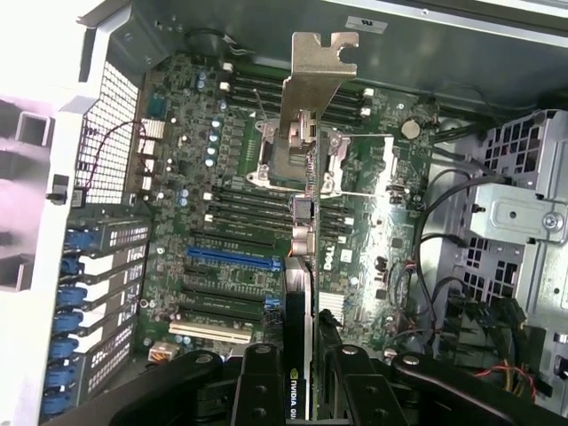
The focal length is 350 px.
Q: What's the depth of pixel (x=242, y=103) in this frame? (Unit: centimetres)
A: That's 36.9 cm.
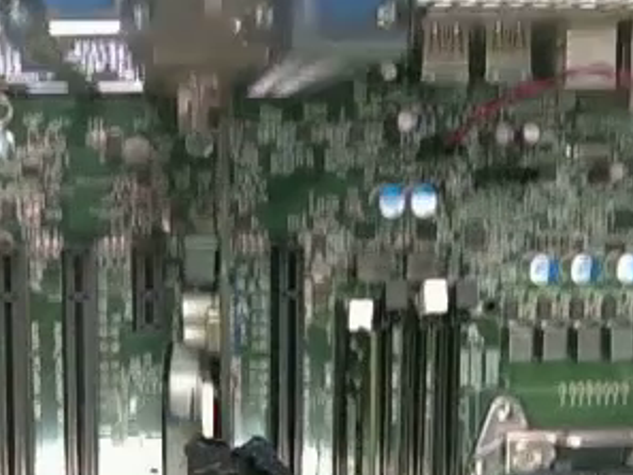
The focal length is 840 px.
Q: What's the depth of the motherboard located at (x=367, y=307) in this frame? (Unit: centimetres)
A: That's 23.9 cm.
